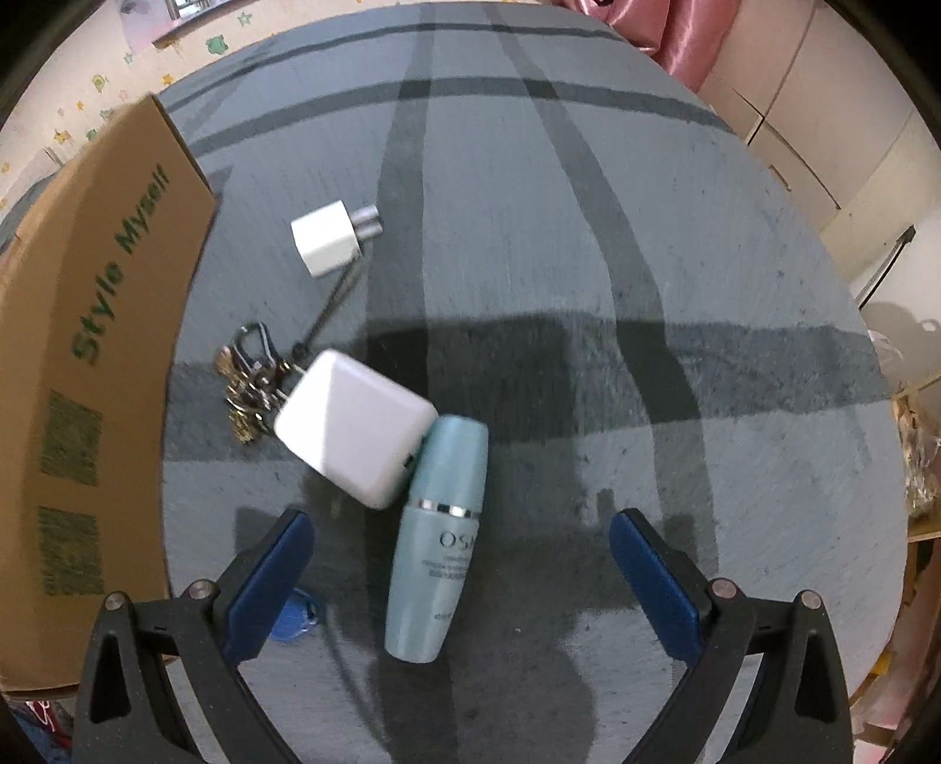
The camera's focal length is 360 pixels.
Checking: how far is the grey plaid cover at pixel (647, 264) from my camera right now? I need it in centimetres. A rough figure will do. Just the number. 16
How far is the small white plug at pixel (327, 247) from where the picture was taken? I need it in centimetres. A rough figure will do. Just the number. 15
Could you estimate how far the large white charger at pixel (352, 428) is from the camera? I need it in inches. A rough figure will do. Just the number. 5
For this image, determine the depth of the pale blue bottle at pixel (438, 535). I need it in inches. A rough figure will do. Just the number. 4
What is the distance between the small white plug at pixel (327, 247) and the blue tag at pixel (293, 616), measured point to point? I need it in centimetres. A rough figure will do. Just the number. 16
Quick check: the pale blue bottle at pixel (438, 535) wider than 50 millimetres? nope
